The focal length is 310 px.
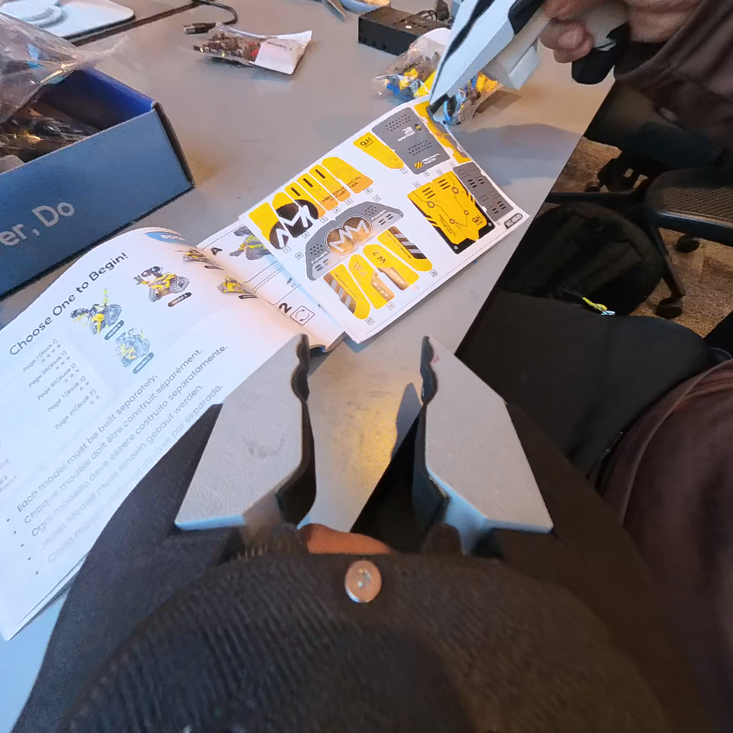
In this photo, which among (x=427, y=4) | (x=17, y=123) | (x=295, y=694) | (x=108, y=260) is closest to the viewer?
(x=295, y=694)

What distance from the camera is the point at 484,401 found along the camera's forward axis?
0.093 meters

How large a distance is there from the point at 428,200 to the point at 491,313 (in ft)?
0.484

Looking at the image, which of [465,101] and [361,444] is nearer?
[361,444]

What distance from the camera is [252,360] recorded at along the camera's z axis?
0.145 metres

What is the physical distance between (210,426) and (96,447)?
0.098 m

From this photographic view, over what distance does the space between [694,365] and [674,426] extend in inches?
3.21

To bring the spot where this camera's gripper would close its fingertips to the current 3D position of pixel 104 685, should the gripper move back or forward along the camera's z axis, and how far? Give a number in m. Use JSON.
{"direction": "back", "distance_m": 0.112}

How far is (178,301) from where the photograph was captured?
0.518 feet

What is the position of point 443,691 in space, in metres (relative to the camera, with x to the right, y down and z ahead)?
(0.010, 0.042, 0.040)

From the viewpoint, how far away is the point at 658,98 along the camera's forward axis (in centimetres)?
26.3

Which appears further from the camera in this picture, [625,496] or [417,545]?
[625,496]

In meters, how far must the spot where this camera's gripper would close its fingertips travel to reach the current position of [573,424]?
0.212

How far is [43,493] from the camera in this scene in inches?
5.35

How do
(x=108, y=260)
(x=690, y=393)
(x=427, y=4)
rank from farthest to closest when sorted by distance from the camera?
(x=427, y=4)
(x=690, y=393)
(x=108, y=260)

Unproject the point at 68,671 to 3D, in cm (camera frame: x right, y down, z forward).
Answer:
(-4.2, 4.3, 4.4)

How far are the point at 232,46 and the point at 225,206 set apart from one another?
0.287 m

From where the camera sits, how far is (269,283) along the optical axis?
0.201 meters

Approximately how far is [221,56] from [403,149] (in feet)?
0.947

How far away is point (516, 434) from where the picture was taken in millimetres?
82

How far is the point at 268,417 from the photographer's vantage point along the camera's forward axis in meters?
0.087

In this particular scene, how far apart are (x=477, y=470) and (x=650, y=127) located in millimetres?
1172

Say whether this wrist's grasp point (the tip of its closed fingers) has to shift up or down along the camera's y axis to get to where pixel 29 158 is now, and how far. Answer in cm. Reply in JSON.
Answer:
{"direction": "up", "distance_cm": 12.5}

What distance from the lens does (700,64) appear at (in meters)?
0.225

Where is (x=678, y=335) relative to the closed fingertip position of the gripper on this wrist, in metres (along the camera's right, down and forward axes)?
(0.273, -0.012, 0.116)

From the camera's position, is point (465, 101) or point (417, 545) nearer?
point (417, 545)

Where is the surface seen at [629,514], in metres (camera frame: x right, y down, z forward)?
(0.175, 0.098, 0.204)
